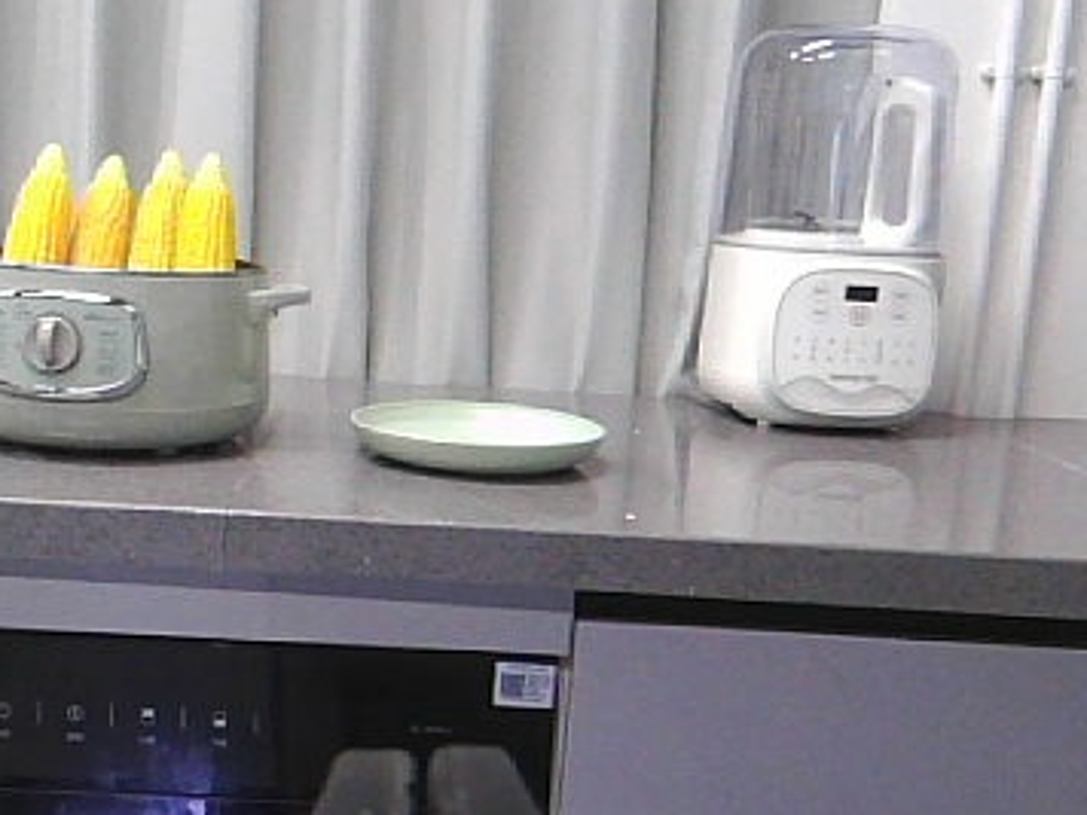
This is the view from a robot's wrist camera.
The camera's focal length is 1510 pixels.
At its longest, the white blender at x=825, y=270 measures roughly 1 ft.
